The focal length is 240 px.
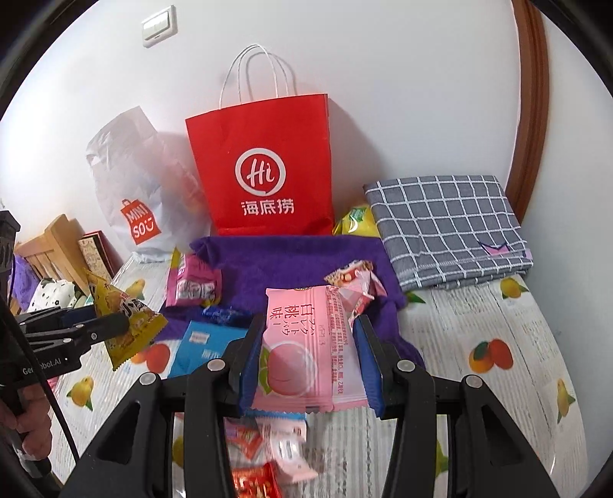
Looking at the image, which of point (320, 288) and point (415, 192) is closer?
point (320, 288)

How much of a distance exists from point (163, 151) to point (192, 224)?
0.523 ft

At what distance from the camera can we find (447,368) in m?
0.236

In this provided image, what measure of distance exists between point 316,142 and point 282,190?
3.82 inches

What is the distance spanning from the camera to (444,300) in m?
0.322

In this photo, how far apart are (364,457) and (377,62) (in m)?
0.577

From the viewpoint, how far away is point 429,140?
1.296 ft

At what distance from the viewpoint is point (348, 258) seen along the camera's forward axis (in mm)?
392

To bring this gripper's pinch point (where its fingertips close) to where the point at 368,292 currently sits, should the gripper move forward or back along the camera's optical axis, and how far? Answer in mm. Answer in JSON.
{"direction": "forward", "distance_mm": 163}

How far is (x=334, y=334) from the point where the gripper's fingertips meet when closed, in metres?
0.030

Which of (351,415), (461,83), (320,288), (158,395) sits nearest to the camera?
(158,395)

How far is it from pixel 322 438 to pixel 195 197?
45.4 centimetres

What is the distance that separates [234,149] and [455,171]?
1.482ft

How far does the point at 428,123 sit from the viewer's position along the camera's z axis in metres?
0.371

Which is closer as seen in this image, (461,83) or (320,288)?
(320,288)

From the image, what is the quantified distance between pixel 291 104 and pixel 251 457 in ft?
1.438

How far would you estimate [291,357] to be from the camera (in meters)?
0.096

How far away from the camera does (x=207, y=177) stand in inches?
14.26

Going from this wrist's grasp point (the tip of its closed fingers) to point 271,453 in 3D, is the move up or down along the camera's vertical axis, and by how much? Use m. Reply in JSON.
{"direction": "down", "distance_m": 0.146}

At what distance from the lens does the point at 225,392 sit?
67 mm

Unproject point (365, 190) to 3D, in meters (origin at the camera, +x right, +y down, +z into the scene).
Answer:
(0.104, -0.137, 0.437)

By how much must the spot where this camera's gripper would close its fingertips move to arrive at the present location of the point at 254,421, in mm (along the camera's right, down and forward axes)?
(-60, 131, 70)

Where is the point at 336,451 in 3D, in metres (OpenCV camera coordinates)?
(0.026, 0.194, 0.182)

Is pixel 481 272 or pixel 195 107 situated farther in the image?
pixel 195 107

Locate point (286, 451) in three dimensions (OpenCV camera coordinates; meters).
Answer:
(-0.023, 0.177, 0.165)

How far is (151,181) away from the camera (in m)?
0.326

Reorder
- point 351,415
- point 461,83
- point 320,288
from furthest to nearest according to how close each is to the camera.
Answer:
point 461,83 > point 351,415 > point 320,288
